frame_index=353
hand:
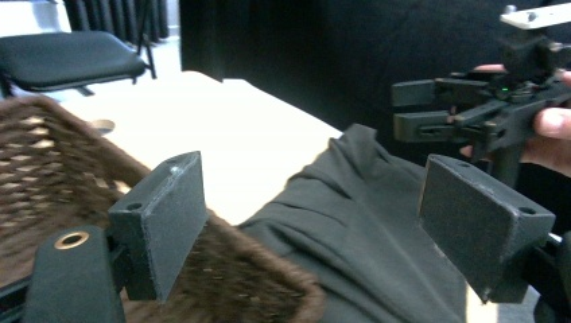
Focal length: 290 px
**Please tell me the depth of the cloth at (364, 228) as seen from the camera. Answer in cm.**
28.7cm

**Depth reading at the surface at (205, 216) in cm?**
10.2cm

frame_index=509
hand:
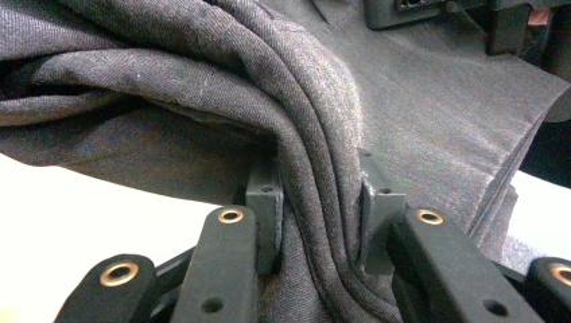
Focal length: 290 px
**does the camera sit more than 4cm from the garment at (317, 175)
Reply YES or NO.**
YES

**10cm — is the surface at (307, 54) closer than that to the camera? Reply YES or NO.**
YES

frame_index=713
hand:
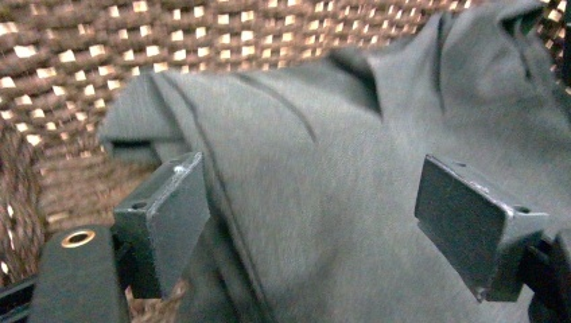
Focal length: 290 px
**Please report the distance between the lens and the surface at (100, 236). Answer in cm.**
6.3cm

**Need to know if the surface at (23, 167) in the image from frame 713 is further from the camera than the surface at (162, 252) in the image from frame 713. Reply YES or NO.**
YES

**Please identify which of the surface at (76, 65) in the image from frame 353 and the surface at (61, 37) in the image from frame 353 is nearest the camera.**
The surface at (76, 65) in the image from frame 353

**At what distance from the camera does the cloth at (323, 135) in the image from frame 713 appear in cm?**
13.5cm

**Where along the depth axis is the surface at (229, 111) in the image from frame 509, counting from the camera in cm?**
7.8cm

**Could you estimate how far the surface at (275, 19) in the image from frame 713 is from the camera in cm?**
16.3cm

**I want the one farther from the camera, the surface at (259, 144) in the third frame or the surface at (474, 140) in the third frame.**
The surface at (474, 140) in the third frame

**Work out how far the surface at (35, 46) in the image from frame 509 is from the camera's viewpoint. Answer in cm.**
7.8cm

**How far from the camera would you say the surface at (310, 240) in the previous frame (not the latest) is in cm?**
8.2cm

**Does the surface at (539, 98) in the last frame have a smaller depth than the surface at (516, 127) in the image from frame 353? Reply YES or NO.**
YES

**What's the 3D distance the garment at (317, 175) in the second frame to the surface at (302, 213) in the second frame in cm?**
1.2cm

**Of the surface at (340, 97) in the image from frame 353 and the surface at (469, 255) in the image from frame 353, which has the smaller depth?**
The surface at (469, 255) in the image from frame 353

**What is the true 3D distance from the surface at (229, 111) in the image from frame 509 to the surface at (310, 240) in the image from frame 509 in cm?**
4.2cm

